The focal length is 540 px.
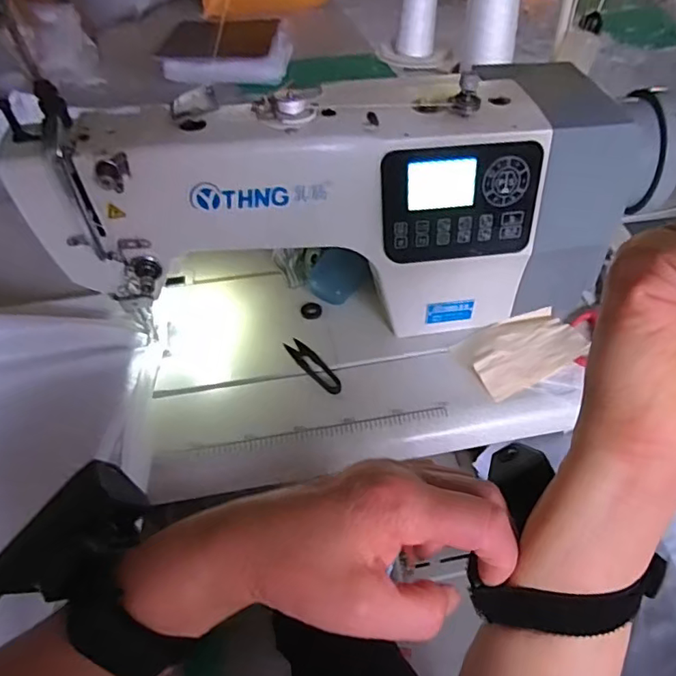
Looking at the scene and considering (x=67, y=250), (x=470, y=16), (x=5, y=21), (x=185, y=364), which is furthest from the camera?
(x=5, y=21)

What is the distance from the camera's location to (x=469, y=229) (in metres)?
0.539

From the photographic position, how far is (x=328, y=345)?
63.8 cm

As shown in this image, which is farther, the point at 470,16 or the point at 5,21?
the point at 5,21

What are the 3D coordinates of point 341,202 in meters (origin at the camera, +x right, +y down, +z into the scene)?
(0.009, -0.114, 0.527)

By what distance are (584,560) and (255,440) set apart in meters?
0.404

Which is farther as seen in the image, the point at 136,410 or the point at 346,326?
the point at 346,326

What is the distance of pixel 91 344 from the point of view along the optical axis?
2.250ft

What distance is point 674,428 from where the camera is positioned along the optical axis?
0.179m

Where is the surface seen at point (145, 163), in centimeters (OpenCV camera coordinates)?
(-14.5, -12.8, 48.9)

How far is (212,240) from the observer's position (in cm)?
55.5

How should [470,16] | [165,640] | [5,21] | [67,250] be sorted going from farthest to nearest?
[5,21] > [470,16] > [67,250] > [165,640]

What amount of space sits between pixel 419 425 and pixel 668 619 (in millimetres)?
428

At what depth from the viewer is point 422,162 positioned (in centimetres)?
50.6

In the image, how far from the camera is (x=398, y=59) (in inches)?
37.04

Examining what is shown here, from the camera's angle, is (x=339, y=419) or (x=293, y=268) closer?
(x=339, y=419)

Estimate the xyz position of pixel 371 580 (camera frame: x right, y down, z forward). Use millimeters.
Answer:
(14, 98, 204)

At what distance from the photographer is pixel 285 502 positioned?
228 millimetres

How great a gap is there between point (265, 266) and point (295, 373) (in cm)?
18.8

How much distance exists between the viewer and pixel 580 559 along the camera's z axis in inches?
7.70

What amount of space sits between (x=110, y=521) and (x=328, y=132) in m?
0.369

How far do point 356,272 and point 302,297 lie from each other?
7.3 centimetres
